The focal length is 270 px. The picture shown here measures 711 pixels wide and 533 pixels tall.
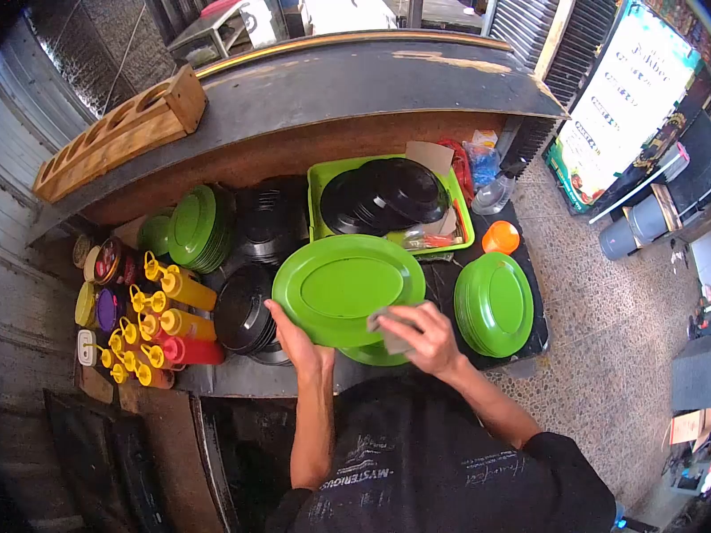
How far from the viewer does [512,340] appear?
0.527m

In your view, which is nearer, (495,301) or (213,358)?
(495,301)

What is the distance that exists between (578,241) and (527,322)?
4.949ft

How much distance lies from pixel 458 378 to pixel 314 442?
0.820 feet

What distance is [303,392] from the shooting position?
36.9 cm

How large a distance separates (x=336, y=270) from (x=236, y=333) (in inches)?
13.10

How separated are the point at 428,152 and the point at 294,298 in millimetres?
721

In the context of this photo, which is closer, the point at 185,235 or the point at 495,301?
the point at 495,301

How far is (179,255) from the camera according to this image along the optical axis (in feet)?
2.024

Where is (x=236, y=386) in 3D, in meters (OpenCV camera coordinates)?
(-0.300, 0.302, 0.595)

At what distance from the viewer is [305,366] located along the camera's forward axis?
36.7 centimetres

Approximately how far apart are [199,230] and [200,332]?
0.263 m

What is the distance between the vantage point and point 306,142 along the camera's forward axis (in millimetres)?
615

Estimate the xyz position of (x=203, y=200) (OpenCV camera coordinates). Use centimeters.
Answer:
(-41.2, -17.8, 64.3)

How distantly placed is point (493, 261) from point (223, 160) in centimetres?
74.8

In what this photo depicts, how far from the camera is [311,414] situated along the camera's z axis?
0.369 meters

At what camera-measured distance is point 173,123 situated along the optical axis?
37.2 centimetres

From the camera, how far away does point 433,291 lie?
2.118ft

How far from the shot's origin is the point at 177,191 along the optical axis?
0.666 m

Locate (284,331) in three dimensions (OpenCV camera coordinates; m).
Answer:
(-0.103, 0.094, 0.378)
